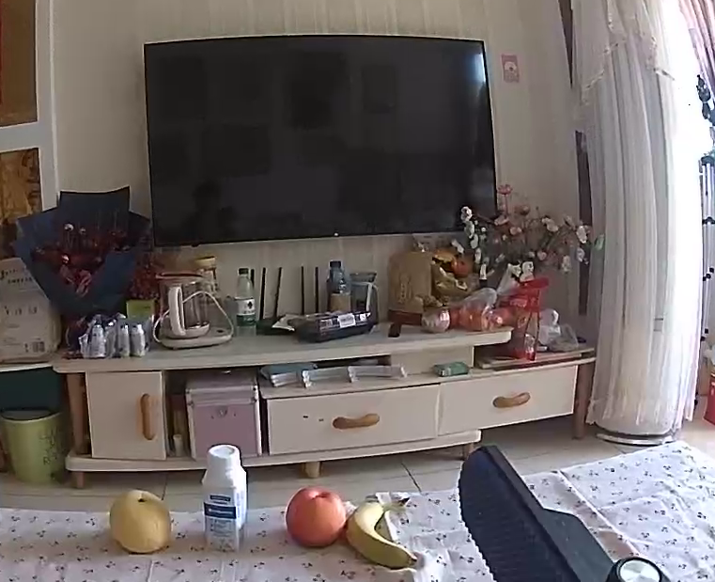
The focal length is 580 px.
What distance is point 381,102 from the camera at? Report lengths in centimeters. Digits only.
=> 192.7
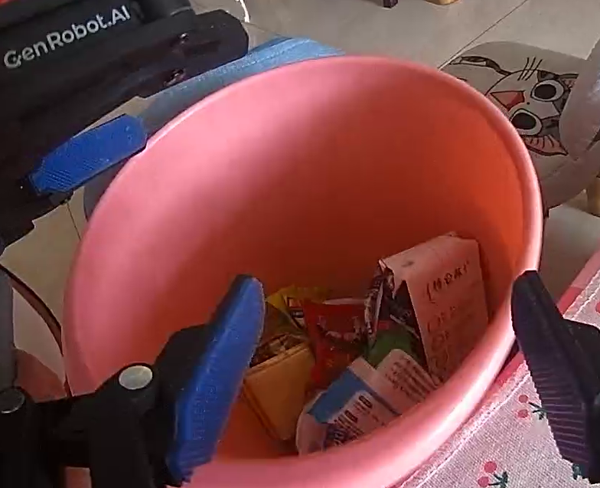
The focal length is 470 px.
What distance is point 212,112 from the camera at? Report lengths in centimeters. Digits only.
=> 26.1
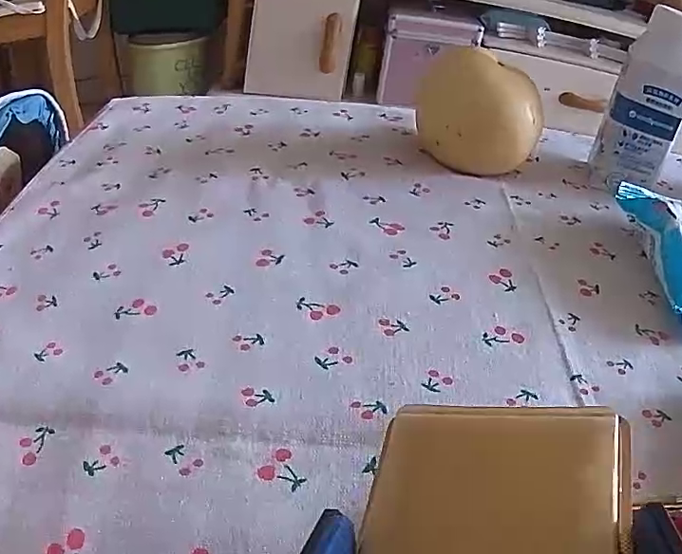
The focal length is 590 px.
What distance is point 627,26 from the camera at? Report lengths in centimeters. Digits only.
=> 122.6
